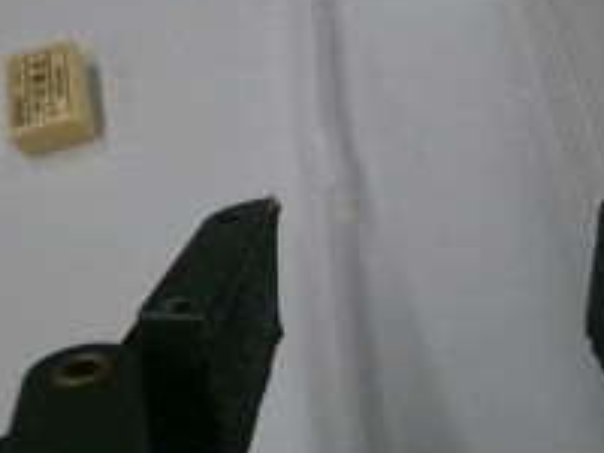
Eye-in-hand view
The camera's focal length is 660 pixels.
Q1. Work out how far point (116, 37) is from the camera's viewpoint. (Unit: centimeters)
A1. Its depth is about 23.2 centimeters.

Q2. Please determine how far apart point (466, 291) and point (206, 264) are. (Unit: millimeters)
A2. 105 millimeters or so.

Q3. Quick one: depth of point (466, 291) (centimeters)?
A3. Somewhere near 17.2 centimeters.

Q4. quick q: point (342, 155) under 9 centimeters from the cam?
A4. no

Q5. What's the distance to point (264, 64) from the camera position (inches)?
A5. I'd estimate 8.5 inches.

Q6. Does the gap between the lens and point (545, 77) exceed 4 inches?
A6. yes

